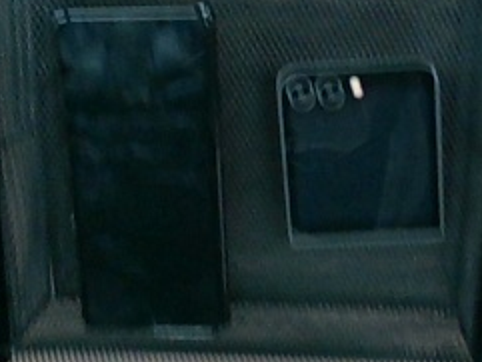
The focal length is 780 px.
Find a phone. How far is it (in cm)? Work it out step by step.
Pixel: (137, 63)
Endpoints: (134, 7), (149, 325)
Size in pixels = √((149 − 134)² + (325 − 7)²) = 318 px
Physical size ≈ 15.4 cm
Distance from the camera = focal length × physical size ÷ size in pixels = 780 × 15.4 ÷ 318 = 37.8 cm
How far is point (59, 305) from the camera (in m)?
0.437
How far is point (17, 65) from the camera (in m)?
0.378
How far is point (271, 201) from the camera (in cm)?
36.5
